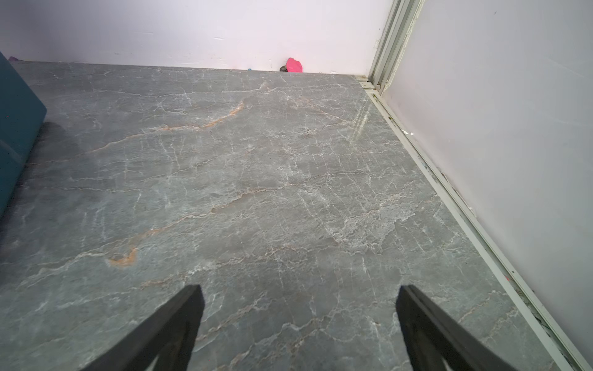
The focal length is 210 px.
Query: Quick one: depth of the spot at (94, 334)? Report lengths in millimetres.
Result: In camera coordinates, the spot at (94, 334) has a depth of 129 mm.
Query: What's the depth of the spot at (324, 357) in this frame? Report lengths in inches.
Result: The camera sees the spot at (324, 357) at a depth of 5.4 in.
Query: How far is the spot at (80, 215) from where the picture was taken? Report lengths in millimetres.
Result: The spot at (80, 215) appears at a camera distance of 172 mm.
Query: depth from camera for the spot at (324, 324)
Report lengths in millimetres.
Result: The spot at (324, 324) sits 148 mm from the camera.
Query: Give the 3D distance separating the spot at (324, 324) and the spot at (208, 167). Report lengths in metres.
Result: A straight line from the spot at (324, 324) to the spot at (208, 167) would be 0.173 m long.
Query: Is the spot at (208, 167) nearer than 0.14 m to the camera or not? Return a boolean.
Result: false
